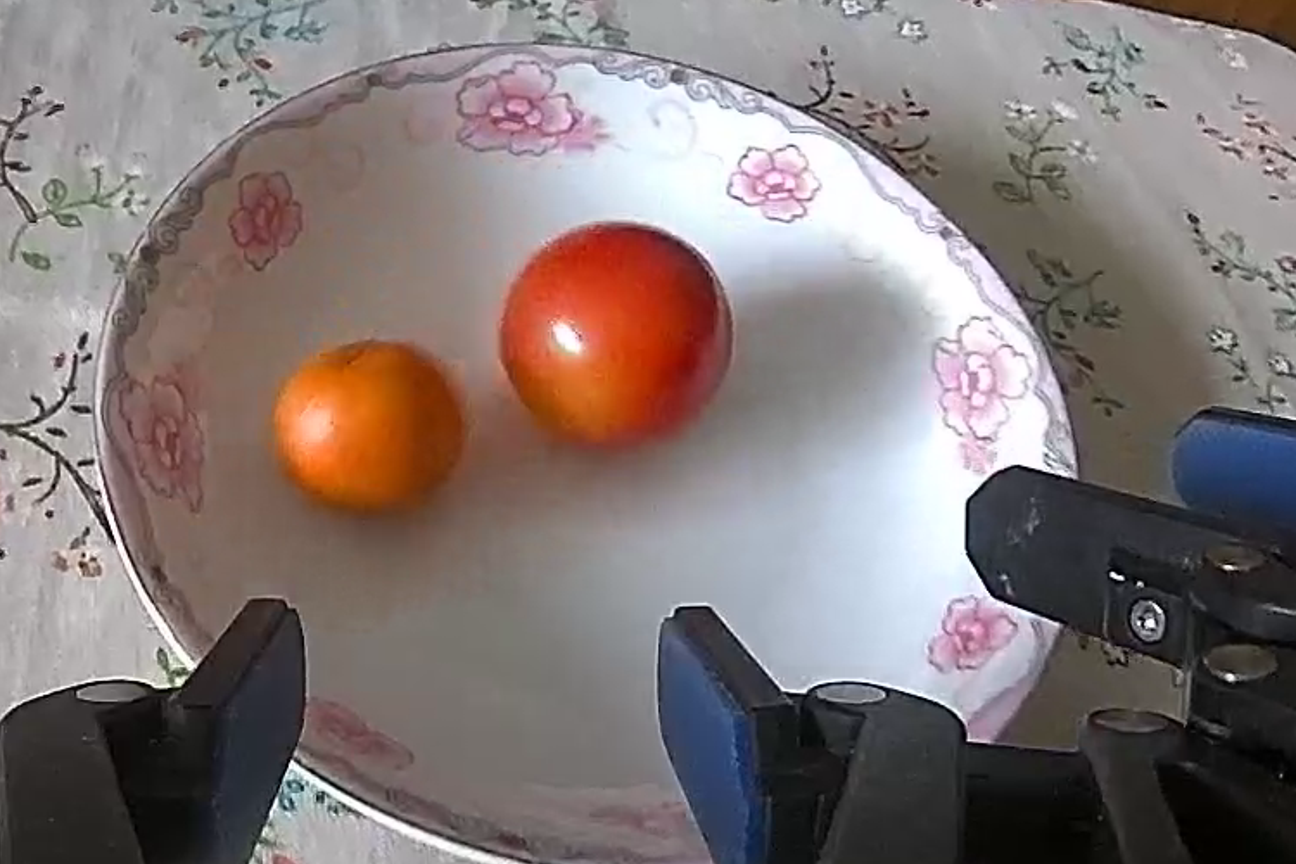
Q1. If you nudge a selection box from the orange at (372, 413) to the small red tomato at (612, 320) on this image using arrow keys, do you press left or right?
A1. right

Q2. If I poke the left side of the small red tomato at (612, 320), as seen in the image, does it move closer to the orange at (372, 413)?
A2. no

